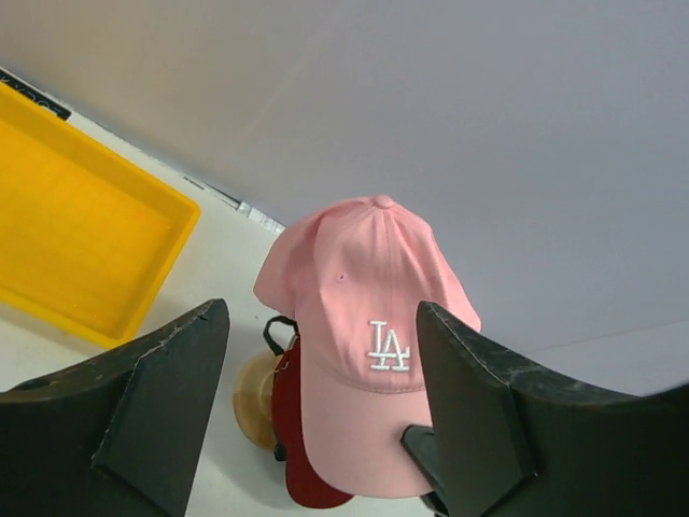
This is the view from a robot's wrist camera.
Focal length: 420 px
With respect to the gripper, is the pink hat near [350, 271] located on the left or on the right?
right
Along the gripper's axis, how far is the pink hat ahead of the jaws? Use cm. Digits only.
11.9
